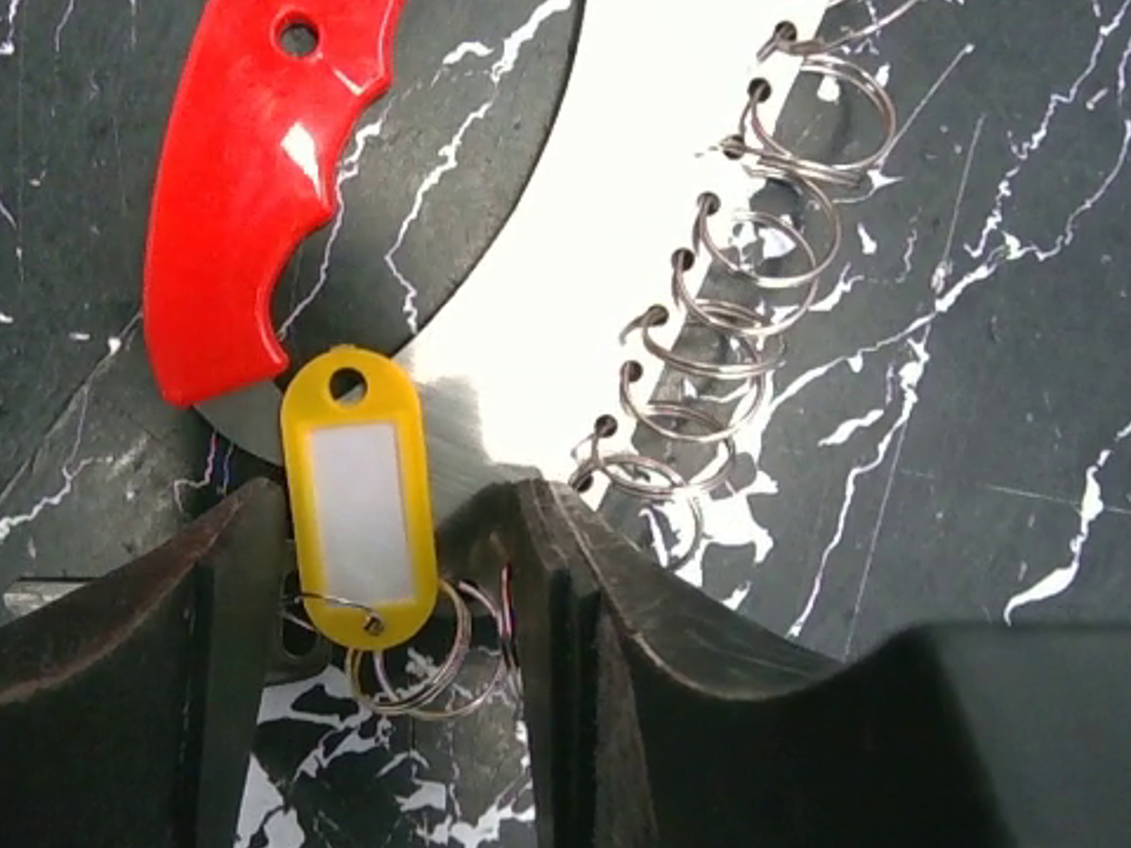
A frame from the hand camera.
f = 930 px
In the real world, how wide is the yellow key at pixel (x=359, y=488) in inches? About 0.9 in
Looking at this photo, what's the depth of the yellow key at pixel (x=359, y=488) in inches? About 5.6 in
Distance between the yellow key at pixel (x=359, y=488) and the red key at pixel (x=281, y=123) please
Report lengths in inches. About 2.2 in
